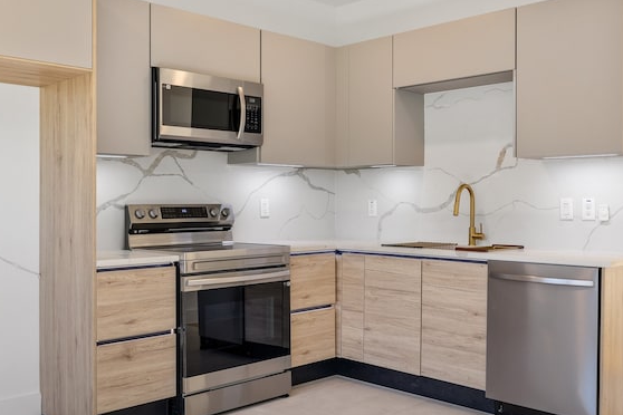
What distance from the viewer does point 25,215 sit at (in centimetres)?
337

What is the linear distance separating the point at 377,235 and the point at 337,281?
2.14 ft

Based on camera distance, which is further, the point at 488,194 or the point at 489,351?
the point at 488,194

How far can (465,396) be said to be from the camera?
350cm

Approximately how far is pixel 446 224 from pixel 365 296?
2.36ft

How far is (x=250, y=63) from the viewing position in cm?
389

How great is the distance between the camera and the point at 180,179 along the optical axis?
12.8ft

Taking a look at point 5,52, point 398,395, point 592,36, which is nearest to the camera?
point 5,52

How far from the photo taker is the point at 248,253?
11.6ft

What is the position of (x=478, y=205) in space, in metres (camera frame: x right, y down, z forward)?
(1.01, -0.01, 3.97)

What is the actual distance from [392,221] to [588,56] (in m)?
1.74

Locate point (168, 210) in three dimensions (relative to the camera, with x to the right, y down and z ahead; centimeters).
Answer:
(-81, 2, 378)

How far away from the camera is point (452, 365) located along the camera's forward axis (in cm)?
346

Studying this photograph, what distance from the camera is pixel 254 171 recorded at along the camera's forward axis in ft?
14.1

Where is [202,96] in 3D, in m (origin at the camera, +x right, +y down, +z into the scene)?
(-0.59, -0.60, 3.61)

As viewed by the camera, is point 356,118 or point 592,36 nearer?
point 592,36

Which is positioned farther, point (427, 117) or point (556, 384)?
point (427, 117)

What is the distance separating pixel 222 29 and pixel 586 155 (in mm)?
2070

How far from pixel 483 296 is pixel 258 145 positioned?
1554mm

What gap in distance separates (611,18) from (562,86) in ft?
1.25

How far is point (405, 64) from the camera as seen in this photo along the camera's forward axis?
13.0 ft

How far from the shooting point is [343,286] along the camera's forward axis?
4.02m

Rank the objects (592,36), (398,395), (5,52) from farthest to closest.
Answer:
(398,395)
(592,36)
(5,52)
